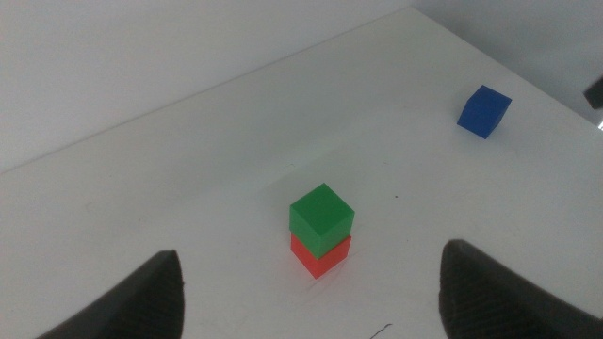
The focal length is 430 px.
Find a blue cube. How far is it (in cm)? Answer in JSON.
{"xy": [486, 104], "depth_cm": 62.9}
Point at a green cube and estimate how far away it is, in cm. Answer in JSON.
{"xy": [321, 215], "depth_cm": 44.7}
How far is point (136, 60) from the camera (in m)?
0.60
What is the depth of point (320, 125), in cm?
70.8
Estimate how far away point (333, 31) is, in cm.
81.1
